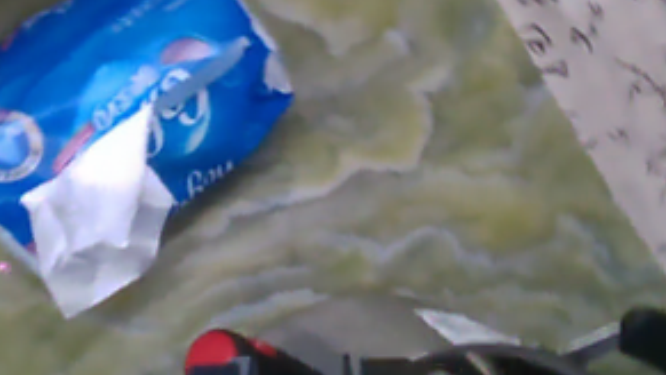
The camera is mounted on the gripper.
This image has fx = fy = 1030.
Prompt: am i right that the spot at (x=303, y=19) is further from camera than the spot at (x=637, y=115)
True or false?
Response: false

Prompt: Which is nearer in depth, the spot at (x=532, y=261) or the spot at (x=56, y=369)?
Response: the spot at (x=56, y=369)

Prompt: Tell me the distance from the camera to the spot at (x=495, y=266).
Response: 59.2 cm

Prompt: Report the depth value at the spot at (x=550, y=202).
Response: 59.9 cm

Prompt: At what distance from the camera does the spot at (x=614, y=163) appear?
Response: 60.9 cm

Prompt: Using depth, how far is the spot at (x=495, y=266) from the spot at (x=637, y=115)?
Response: 12.3 cm

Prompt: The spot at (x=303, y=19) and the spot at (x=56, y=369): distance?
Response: 20.5 cm

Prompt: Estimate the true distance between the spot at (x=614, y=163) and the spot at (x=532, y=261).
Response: 7.6 cm

